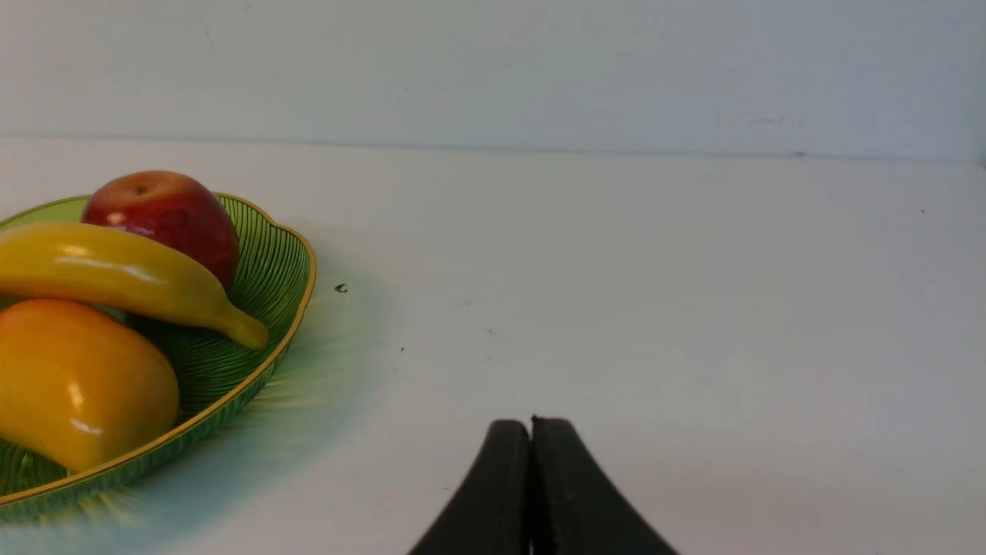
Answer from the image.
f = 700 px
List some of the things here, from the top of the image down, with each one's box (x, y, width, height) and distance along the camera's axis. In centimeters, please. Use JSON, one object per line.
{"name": "red apple", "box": [81, 170, 158, 118], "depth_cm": 35.6}
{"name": "green bowl", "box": [0, 193, 316, 328], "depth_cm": 39.2}
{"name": "yellow banana", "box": [0, 222, 268, 127], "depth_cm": 31.3}
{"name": "orange mango", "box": [0, 299, 179, 174], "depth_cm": 28.1}

